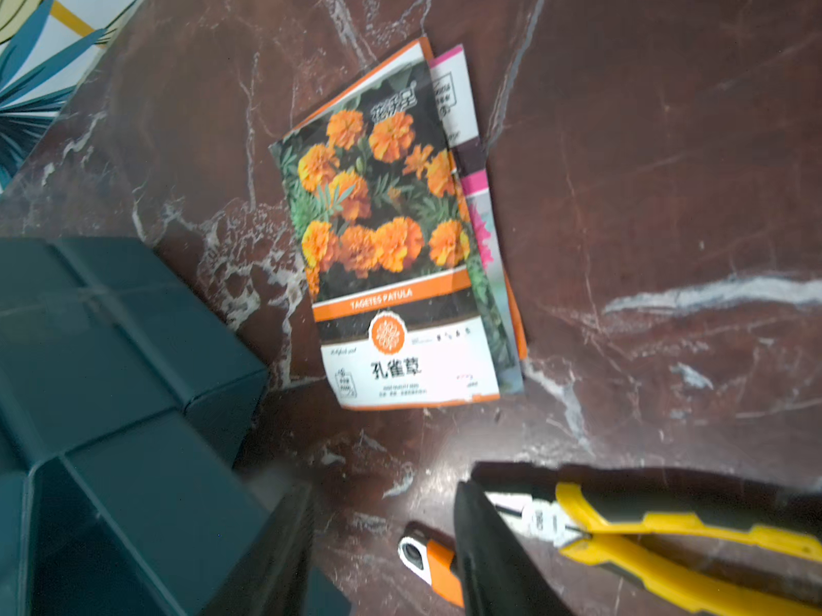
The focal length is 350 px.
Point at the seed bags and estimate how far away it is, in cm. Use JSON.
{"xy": [393, 241], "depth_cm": 20.3}
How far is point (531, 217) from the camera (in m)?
0.182
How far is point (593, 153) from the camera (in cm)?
16.5
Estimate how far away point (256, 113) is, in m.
0.265
